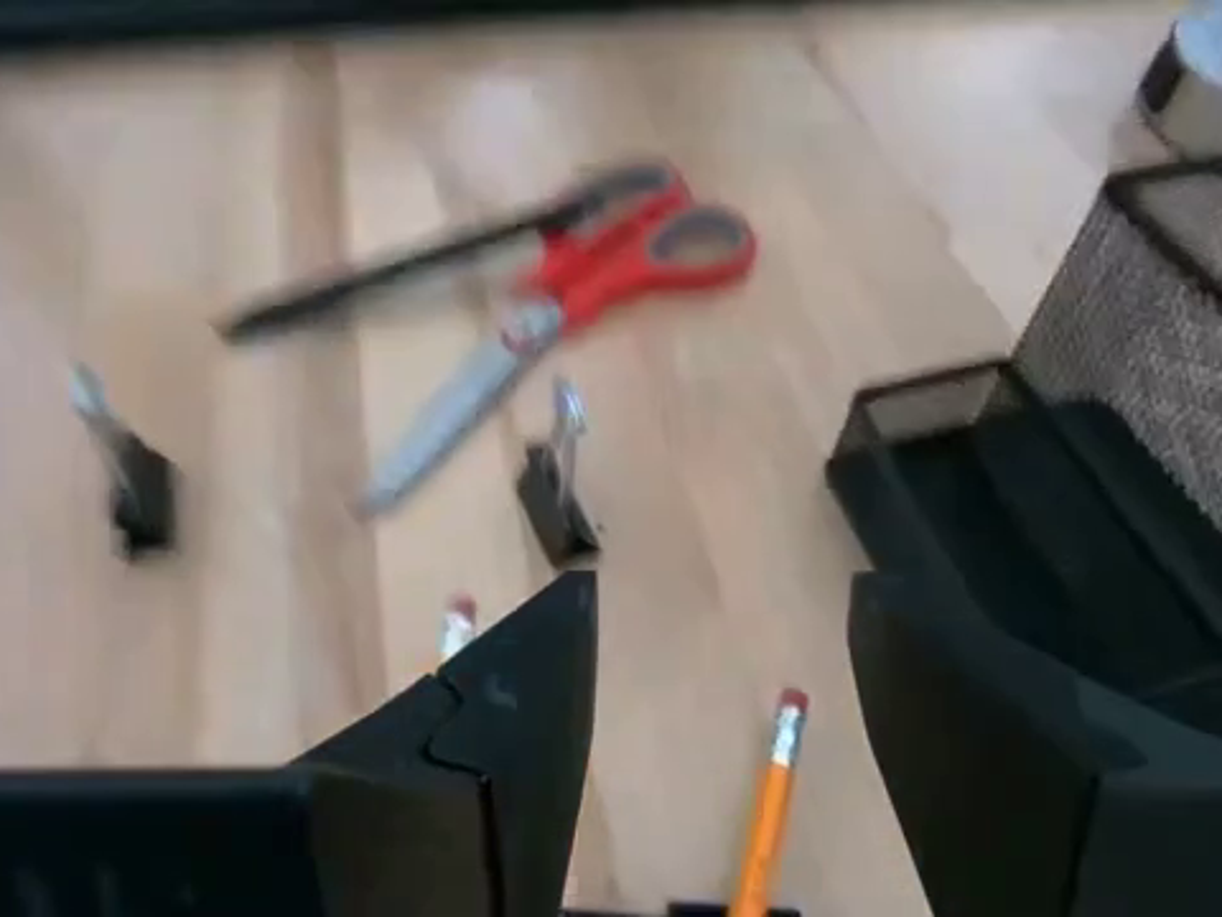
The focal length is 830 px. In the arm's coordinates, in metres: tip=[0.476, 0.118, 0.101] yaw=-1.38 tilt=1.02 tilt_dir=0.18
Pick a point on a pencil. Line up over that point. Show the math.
Pencil: pixel (767, 816)
Where the gripper would land: (679, 823)
Gap right in the picture ~ 0.021 m
Gap up in the picture ~ 0.001 m
Picture right, in the arm's axes = (cos(yaw), sin(yaw)) = (cos(-1.38), sin(-1.38)) = (0.190, -0.982)
Picture up, in the arm's axes = (-sin(yaw), cos(yaw)) = (0.982, 0.190)
Move = gap right * picture right + gap up * picture up = 0.021 * (0.190, -0.982) + 0.001 * (0.982, 0.190) = (0.005, -0.020) m
New position = tip + move = (0.476, 0.118) + (0.005, -0.020) = (0.481, 0.098) m
Length of the move = sqrt(0.005**2 + (-0.020)**2) = 0.021 m
Lined up to begin with (within 0.02 m)? 0.021 >= 0.02, so no
